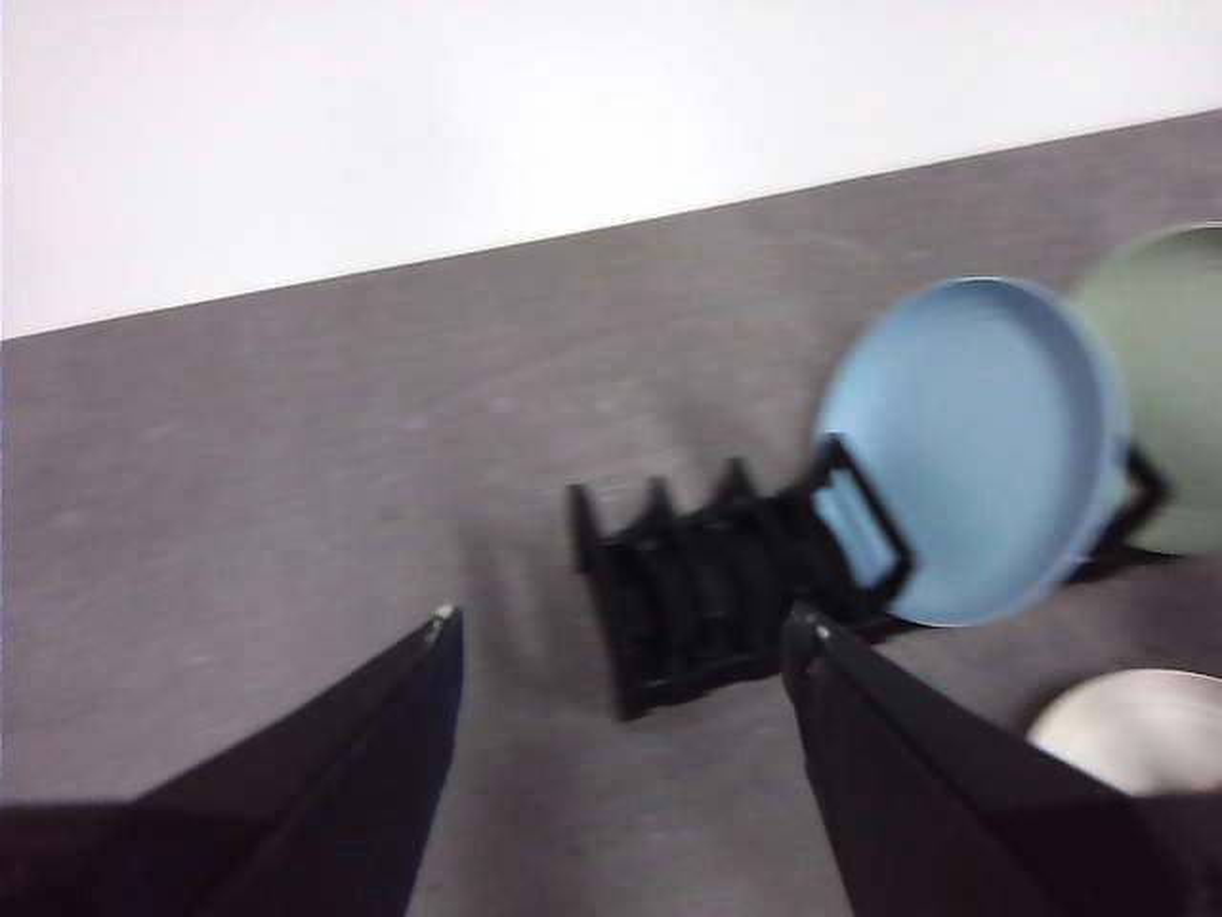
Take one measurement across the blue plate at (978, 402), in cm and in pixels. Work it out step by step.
True span: about 19.3 cm
Edge pixels: (919, 294), (1046, 591)
Span in pixels = sqrt((1046 - 919)^2 + (591 - 294)^2) = 323 px
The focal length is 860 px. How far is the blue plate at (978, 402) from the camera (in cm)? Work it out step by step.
Distance from the camera = focal length * true span / span in pixels = 860 * 19.3 / 323 = 51.4 cm
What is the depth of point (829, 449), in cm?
55.9
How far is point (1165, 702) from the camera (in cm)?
49.5
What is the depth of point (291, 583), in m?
0.578
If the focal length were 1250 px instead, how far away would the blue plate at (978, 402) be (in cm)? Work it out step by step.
Distance from the camera = focal length * true span / span in pixels = 1250 * 19.3 / 323 = 74.7 cm
